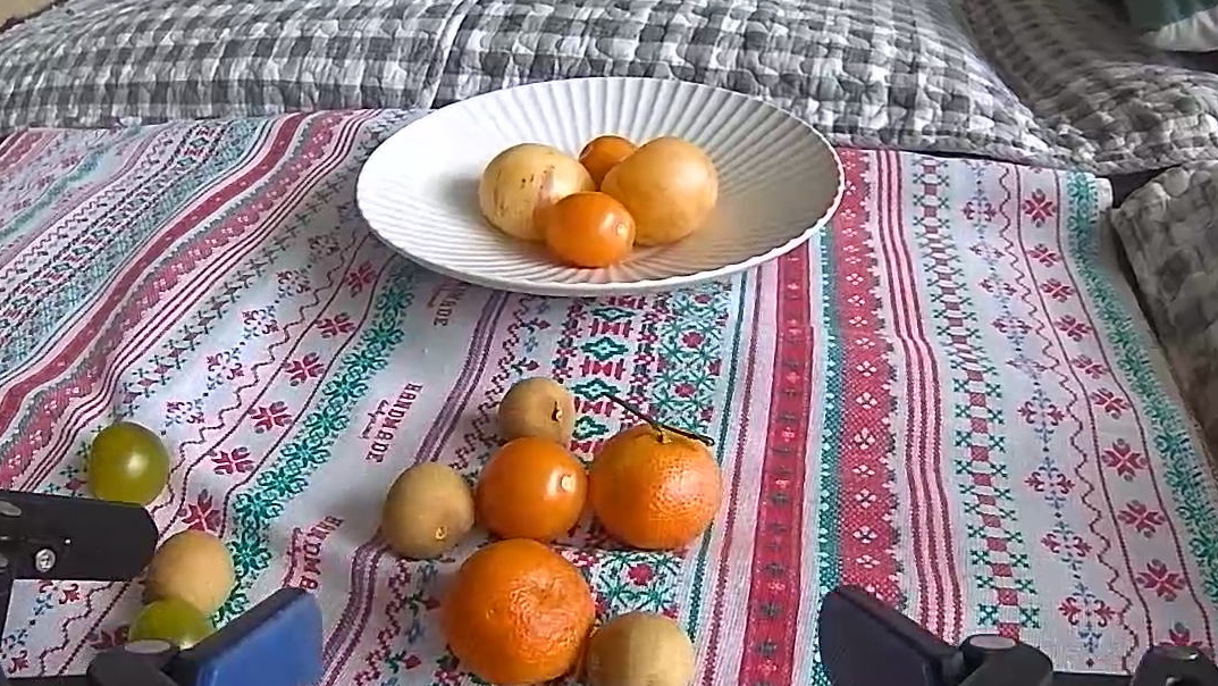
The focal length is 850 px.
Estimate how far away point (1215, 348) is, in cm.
28.3
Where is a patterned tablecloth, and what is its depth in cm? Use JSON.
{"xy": [975, 357], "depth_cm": 29.0}
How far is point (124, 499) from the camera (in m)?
0.249
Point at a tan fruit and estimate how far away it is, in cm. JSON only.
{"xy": [640, 660], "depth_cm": 19.3}
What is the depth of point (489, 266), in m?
0.320
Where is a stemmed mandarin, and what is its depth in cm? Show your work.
Location: (654, 484)
Edge pixels: (588, 487), (722, 487)
Apparent size = 722 - 588 = 134 px
Physical size ≈ 3.8 cm
Distance from the camera = focal length * physical size / apparent size = 850 * 3.8 / 134 = 24.1 cm
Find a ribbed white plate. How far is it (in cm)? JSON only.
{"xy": [419, 198], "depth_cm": 36.6}
